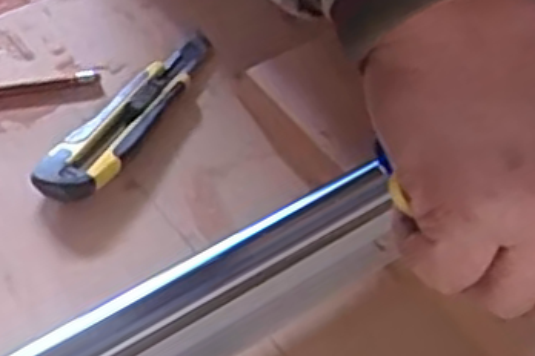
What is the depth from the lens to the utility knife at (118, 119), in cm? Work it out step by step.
Opposite edges: (40, 193), (210, 42)
Actual size parallel to the image plane ~ 14.8 cm
Apparent size = sqrt((210 - 40)**2 + (193 - 42)**2) = 227 px
Focal length ~ 950 px
Depth = focal length * actual size / apparent size = 950 * 14.8 / 227 = 61.9 cm
